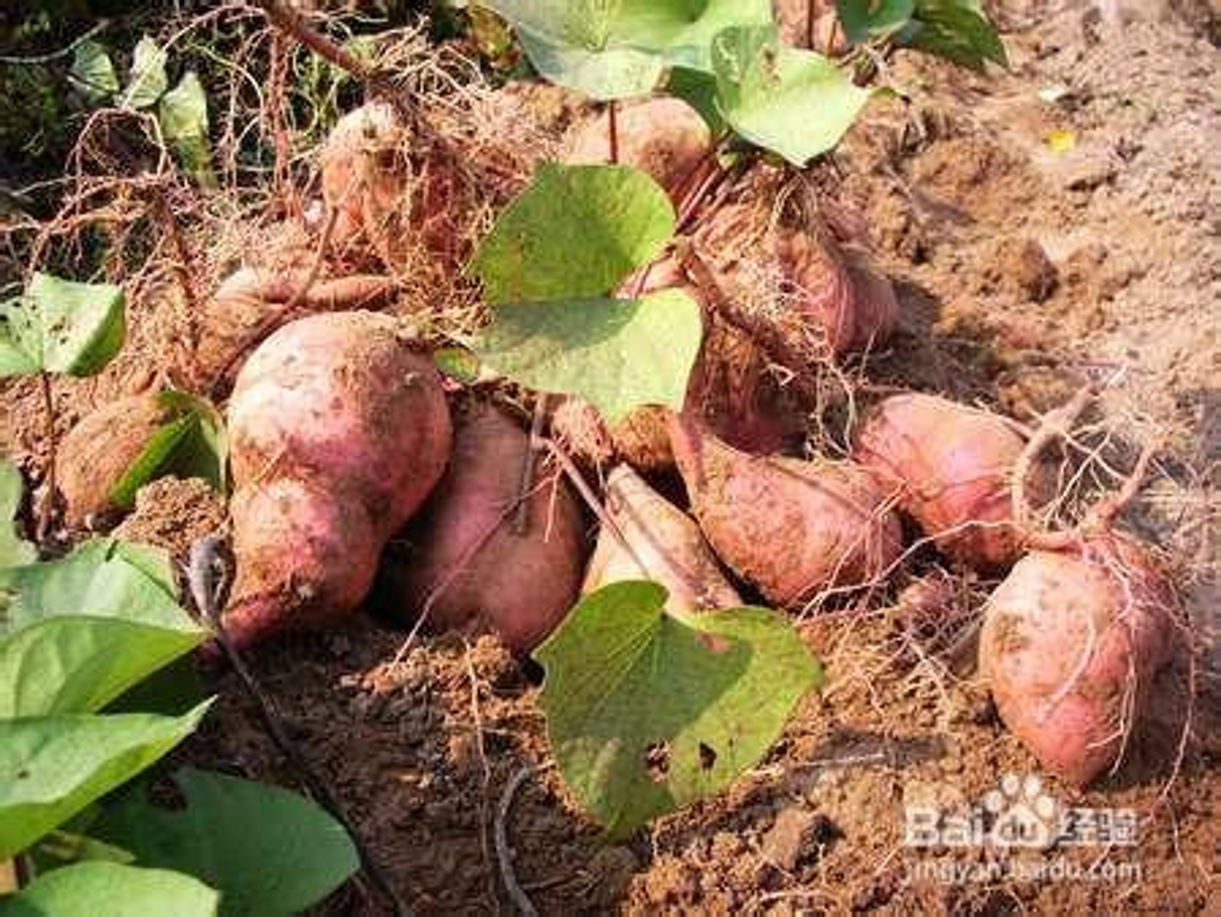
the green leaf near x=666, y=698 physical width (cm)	12.2
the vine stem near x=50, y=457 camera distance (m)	1.167
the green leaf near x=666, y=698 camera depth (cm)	104.6
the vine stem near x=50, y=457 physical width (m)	0.004
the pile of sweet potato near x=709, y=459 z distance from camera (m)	1.158
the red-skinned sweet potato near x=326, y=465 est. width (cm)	9.8
